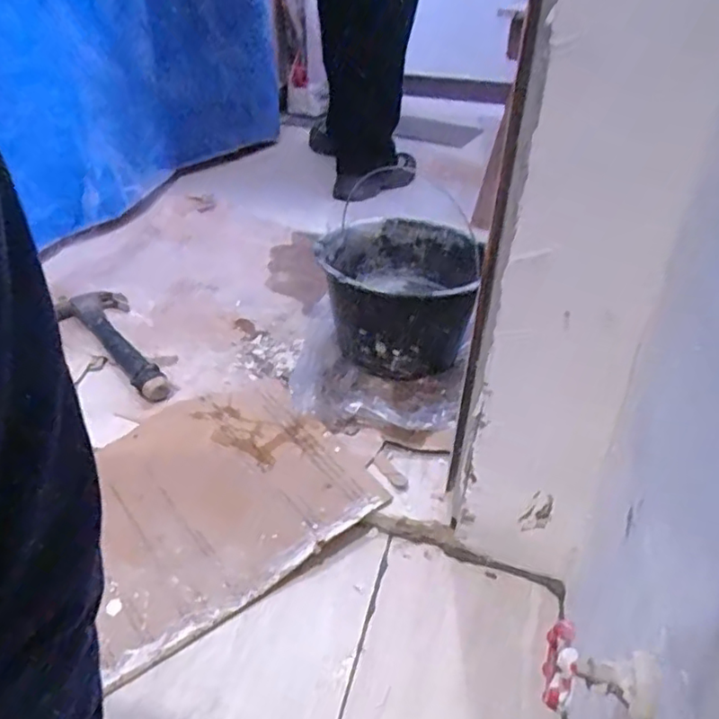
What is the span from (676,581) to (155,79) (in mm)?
1568

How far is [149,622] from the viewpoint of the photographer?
619mm

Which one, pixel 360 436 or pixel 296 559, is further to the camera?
pixel 360 436

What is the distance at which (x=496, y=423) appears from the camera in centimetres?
62.1

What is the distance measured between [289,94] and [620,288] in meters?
2.01

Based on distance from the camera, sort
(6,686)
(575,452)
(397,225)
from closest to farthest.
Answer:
(6,686), (575,452), (397,225)

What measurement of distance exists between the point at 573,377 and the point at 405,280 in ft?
1.64

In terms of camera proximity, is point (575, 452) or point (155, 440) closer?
point (575, 452)

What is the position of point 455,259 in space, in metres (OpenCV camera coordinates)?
(0.154, -0.161, 0.990)

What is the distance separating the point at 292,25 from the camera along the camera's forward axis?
218.6 centimetres

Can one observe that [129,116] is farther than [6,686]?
Yes

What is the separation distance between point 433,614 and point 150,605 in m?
0.30

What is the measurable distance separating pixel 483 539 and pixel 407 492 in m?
0.11

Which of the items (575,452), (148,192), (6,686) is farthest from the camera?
(148,192)

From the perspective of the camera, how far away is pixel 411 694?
58.3 cm

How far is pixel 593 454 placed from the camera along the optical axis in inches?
23.91

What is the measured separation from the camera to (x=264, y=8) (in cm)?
176.6

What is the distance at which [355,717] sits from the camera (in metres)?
0.56

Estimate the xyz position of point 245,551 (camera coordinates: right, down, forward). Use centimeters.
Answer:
(-12.7, 21.4, 68.7)

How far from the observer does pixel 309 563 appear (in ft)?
2.23

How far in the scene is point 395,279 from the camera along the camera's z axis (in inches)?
41.73

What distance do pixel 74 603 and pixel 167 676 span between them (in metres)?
0.33

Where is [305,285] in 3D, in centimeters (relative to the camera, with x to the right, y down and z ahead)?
(-10.9, -14.8, 122.9)
